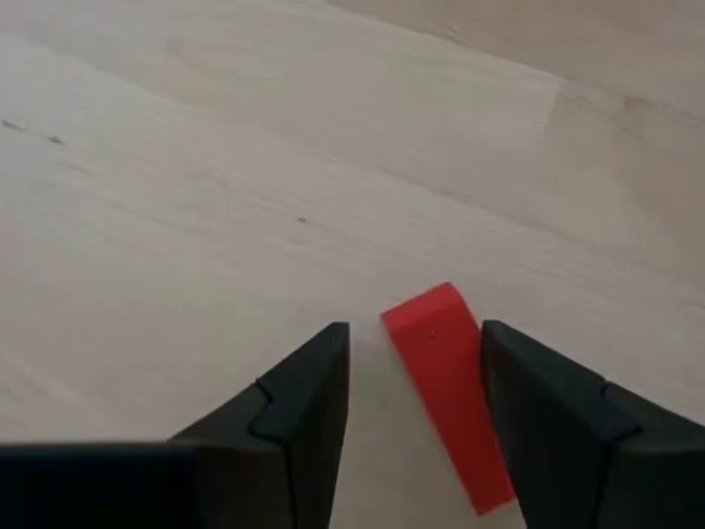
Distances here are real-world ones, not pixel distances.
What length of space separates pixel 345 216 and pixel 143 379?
65mm

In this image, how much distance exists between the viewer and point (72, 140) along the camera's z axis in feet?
0.463

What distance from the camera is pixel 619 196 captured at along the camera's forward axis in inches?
4.74

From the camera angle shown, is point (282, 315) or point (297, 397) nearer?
point (297, 397)

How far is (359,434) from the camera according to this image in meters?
0.111

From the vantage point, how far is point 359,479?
10.9 cm

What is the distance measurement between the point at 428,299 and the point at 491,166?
0.040 metres

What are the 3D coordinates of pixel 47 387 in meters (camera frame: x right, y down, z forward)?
(-0.076, 0.031, 0.122)

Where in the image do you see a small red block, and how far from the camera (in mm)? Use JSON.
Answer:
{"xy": [447, 390], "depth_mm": 111}

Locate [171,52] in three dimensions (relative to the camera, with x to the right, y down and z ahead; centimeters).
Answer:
(-5.5, -6.4, 14.6)

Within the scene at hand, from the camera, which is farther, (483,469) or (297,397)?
(483,469)

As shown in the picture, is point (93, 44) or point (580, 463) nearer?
point (580, 463)

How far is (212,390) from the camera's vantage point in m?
0.118

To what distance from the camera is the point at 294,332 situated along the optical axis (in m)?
0.120

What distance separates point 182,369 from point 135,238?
38mm

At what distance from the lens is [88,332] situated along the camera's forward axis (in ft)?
0.409

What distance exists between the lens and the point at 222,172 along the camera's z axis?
0.438 feet

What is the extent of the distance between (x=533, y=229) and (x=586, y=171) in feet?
0.073
